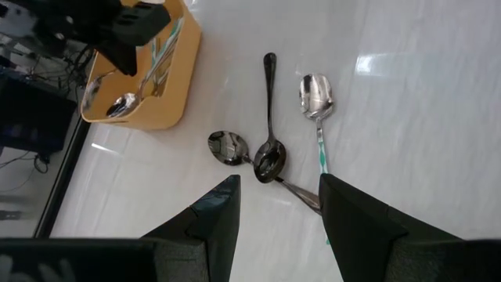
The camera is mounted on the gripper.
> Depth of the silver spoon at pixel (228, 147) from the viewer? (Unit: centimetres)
The distance between the camera and the silver spoon at pixel (228, 147) comes out to 30.8 cm.
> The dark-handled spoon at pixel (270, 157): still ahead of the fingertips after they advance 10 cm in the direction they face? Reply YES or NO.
YES
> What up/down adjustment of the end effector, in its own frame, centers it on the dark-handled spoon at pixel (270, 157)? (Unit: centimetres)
The up/down offset of the dark-handled spoon at pixel (270, 157) from the tool axis, in the gripper's frame, is 5.5 cm down.
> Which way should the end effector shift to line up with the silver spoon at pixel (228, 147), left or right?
The side of the gripper that the silver spoon at pixel (228, 147) is on is the left.
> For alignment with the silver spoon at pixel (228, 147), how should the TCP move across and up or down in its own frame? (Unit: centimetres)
The sideways and vertical offset from the gripper's axis to the silver spoon at pixel (228, 147) is 4.0 cm left and 5.5 cm down.
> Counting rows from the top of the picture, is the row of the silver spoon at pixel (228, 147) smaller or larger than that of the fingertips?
The row number is smaller for the silver spoon at pixel (228, 147).
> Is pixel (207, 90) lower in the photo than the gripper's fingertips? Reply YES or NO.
NO.
